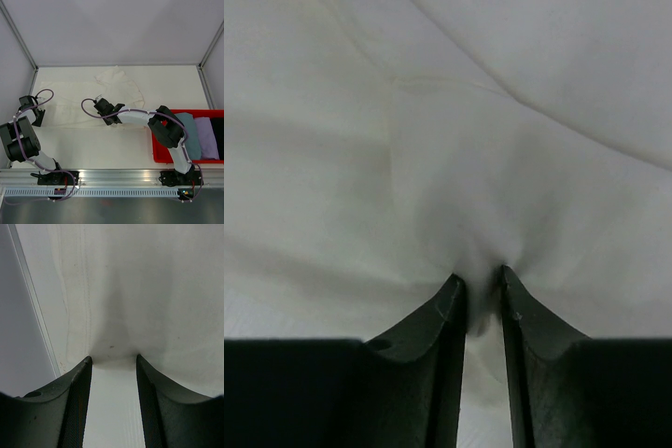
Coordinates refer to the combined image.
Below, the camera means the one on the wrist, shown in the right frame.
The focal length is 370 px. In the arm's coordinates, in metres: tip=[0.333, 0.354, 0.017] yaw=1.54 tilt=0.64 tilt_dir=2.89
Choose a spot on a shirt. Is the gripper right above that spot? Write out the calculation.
Shirt: pixel (563, 112)
Spot straight below the gripper: (481, 276)
Offset right in the image ≈ 0.033 m
Offset up in the image ≈ 0.064 m
Image right, in the arm's axes = (cos(yaw), sin(yaw)) = (cos(1.54), sin(1.54)) = (0.031, 1.000)
Image up, in the arm's axes = (-sin(yaw), cos(yaw)) = (-1.000, 0.031)
Move = offset right × image right + offset up × image up = 0.033 × (0.031, 1.000) + 0.064 × (-1.000, 0.031) = (-0.063, 0.035) m
New position = tip + move = (0.333, 0.354) + (-0.063, 0.035) = (0.270, 0.389) m
Distance to move = √((-0.063)² + 0.035²) = 0.072 m
Lined up (within 0.02 m)? 0.072 ≥ 0.02, so no
